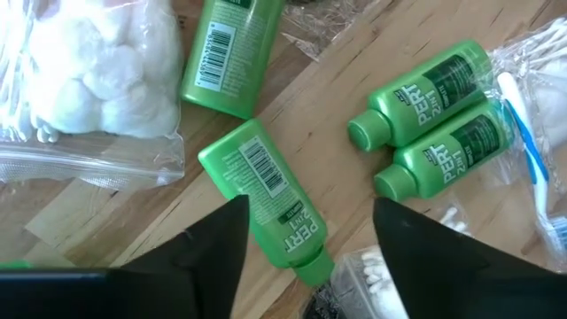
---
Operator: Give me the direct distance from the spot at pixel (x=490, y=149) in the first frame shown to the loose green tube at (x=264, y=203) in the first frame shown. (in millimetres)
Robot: 148 mm.
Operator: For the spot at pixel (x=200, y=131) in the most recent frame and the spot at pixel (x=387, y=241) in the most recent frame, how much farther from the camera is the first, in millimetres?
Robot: 69 mm.
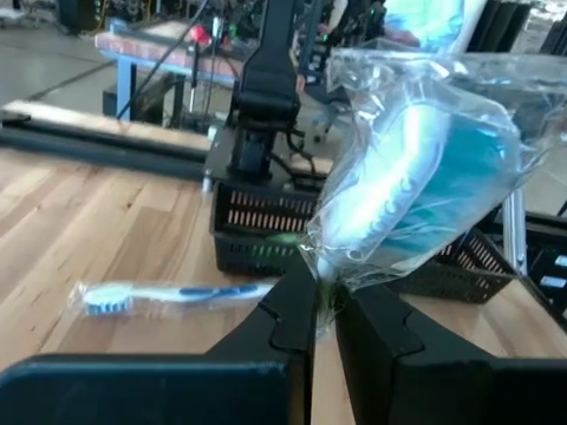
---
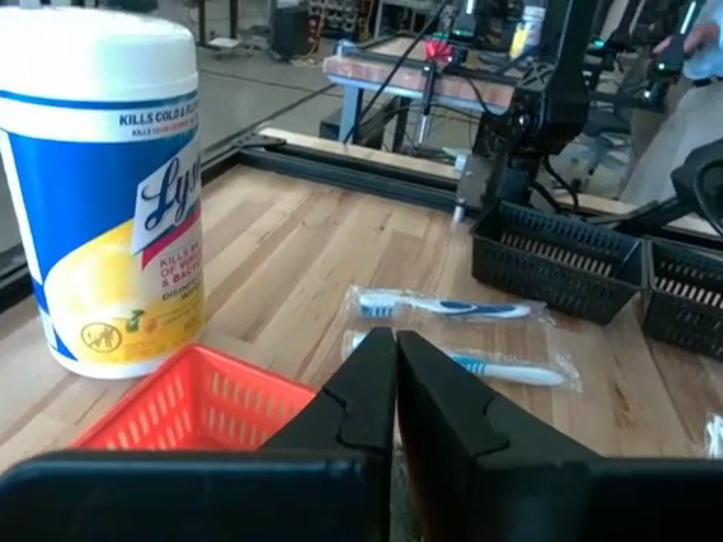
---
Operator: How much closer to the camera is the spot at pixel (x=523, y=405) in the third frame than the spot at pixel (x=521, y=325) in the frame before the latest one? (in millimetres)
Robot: 54 mm.
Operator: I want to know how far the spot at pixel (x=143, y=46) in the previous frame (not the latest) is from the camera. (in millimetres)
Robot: 1398 mm.
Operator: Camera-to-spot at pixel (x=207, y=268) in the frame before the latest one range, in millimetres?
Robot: 377 mm.
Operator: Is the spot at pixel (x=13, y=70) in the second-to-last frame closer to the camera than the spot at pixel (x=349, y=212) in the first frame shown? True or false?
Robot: False.
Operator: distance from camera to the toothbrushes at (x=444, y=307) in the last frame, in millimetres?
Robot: 428 mm.
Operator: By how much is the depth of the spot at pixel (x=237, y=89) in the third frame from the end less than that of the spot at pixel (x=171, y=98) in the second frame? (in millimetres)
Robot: 2224 mm.
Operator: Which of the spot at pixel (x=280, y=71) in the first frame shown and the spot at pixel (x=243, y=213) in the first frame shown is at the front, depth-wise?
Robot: The spot at pixel (x=243, y=213) in the first frame shown.
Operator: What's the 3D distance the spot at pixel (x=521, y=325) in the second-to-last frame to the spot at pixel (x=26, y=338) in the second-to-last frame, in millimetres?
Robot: 458 mm.
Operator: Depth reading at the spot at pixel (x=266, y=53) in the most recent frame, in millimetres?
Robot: 5154 mm.
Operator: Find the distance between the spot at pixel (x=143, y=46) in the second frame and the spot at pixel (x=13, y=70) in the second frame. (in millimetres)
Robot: 2581 mm.
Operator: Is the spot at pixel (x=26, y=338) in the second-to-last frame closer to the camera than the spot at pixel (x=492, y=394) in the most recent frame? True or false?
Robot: False.
